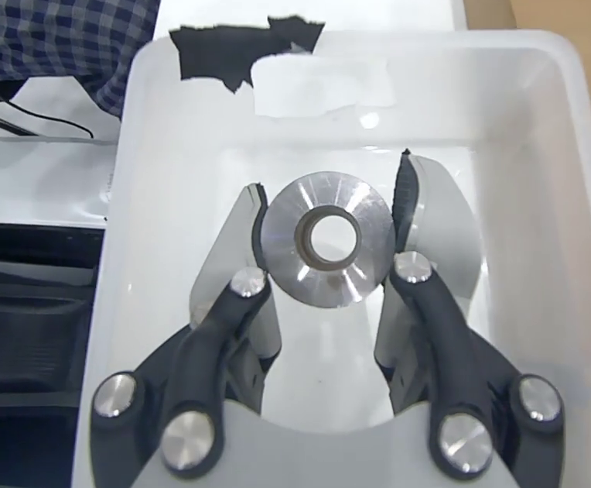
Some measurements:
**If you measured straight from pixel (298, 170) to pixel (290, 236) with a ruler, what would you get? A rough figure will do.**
Roughly 14 centimetres.

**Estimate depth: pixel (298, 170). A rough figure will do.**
It's 24 centimetres away.

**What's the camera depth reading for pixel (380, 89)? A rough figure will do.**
Pixel (380, 89) sits about 18 centimetres away.

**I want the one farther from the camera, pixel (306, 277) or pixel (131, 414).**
Pixel (306, 277) sits farther back.

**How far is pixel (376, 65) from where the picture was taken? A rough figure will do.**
16 centimetres, roughly.

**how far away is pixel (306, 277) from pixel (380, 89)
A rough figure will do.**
Somewhere around 12 centimetres.

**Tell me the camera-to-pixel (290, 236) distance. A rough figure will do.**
I'd say 11 centimetres.

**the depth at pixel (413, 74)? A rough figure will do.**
It's about 16 centimetres away.

